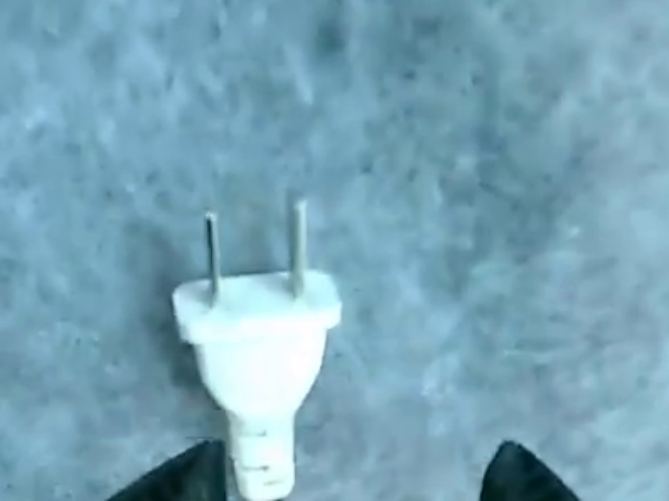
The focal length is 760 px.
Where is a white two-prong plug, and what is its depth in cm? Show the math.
Position in the image: (256, 328)
Endpoints: (201, 372), (339, 322)
Size in pixels = √((339 − 201)² + (372 − 322)²) = 147 px
Physical size ≈ 2.2 cm
Distance from the camera = focal length × physical size ÷ size in pixels = 760 × 2.2 ÷ 147 = 11.4 cm
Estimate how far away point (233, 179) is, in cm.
11.2
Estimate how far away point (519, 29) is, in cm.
10.6
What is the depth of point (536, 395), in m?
0.125
